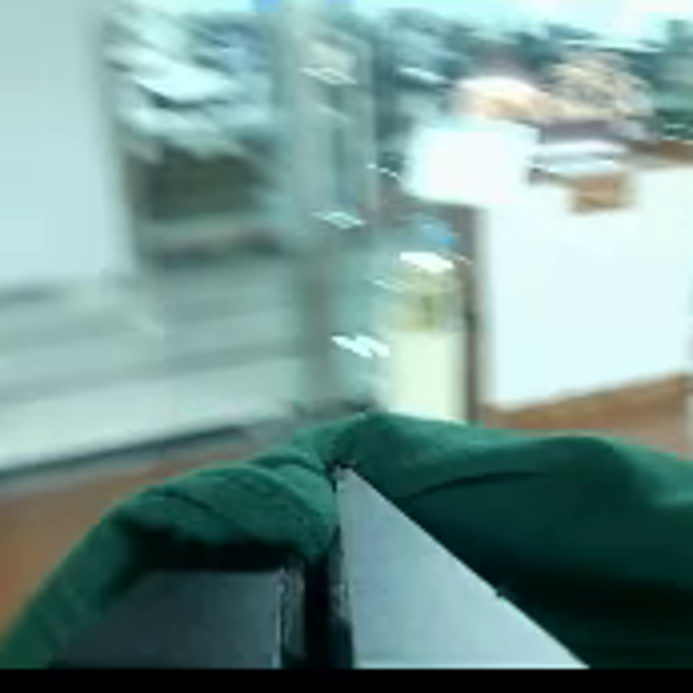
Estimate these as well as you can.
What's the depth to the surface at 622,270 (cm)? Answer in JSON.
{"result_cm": 281.5}

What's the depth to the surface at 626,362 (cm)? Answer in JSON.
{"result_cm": 289.8}

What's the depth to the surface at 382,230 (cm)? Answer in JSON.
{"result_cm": 258.5}

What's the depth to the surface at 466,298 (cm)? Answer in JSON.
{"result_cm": 262.5}

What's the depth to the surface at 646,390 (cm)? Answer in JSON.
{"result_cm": 296.6}

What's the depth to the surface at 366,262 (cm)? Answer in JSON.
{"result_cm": 260.0}

